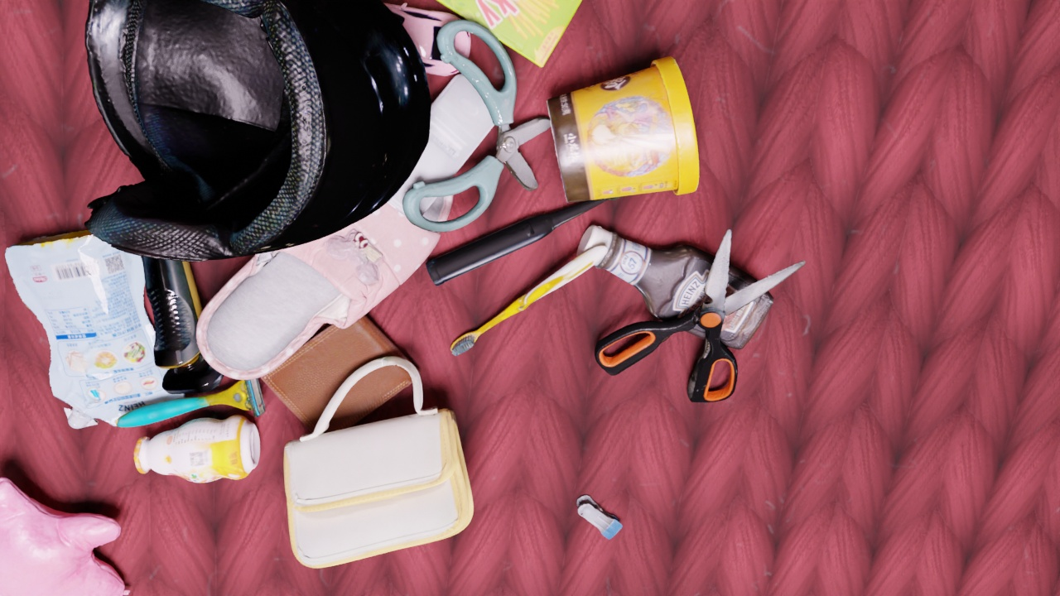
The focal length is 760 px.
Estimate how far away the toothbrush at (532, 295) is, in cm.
73.2
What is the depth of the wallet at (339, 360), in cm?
75.0
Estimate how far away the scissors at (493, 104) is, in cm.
66.1
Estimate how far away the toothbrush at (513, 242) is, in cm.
72.6
